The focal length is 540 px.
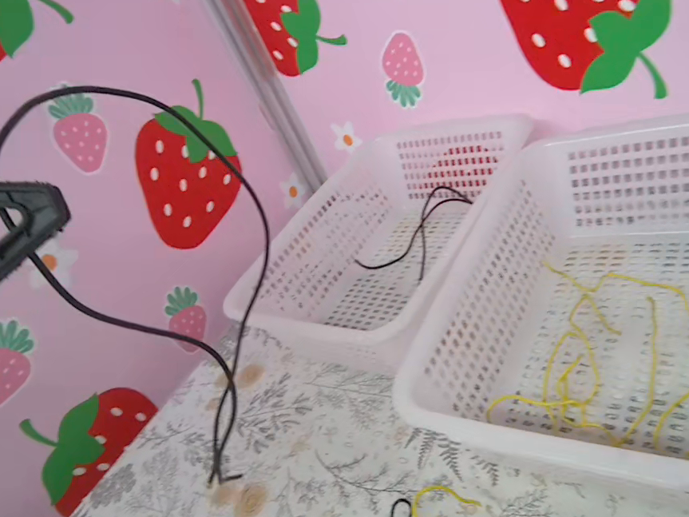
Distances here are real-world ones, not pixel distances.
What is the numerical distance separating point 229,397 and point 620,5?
1.938 ft

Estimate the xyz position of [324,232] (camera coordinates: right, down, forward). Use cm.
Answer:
(-2.3, -2.9, 71.7)

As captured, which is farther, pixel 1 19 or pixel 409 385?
pixel 1 19

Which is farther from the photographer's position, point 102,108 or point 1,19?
point 102,108

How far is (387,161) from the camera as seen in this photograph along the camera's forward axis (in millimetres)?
778

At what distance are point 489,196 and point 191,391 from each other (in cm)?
45.1

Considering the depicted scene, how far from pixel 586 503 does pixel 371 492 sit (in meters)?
0.184

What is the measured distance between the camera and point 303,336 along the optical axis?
509mm

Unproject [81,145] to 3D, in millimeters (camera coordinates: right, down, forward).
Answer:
(-323, -126, 714)

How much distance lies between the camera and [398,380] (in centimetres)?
39.8

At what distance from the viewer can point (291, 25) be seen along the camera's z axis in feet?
2.675

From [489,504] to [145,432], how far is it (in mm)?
472

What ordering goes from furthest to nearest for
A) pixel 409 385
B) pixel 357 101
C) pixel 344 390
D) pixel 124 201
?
1. pixel 357 101
2. pixel 124 201
3. pixel 344 390
4. pixel 409 385

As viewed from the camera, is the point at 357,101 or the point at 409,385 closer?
the point at 409,385

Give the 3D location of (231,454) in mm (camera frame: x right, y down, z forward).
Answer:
(-124, 204, 588)

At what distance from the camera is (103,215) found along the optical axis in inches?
28.84

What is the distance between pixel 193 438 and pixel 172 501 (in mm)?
79

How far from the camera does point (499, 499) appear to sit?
402 mm

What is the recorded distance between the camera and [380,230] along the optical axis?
0.773 metres

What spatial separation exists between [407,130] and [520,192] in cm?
24.4

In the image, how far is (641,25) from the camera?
540 millimetres

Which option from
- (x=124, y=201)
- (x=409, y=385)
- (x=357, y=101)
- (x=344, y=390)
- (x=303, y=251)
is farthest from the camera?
(x=357, y=101)

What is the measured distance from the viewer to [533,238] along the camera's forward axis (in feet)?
1.802
